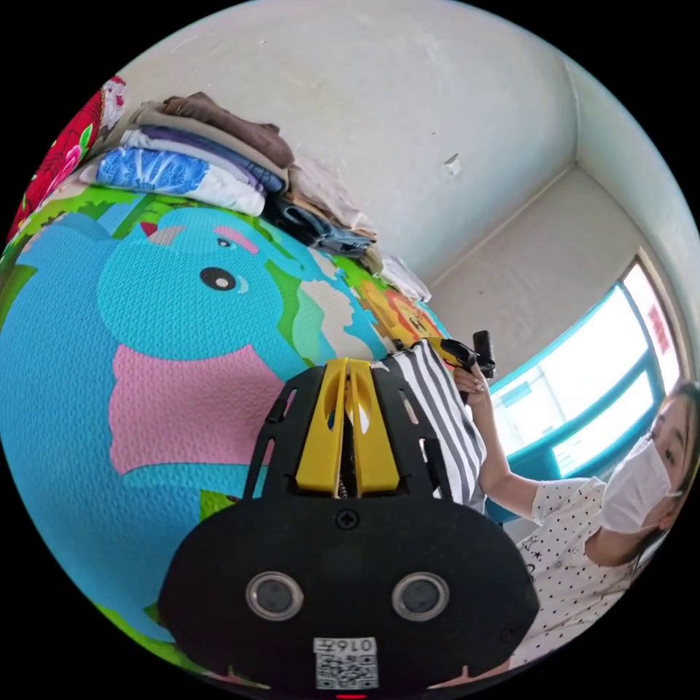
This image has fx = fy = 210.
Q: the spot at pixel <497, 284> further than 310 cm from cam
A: No
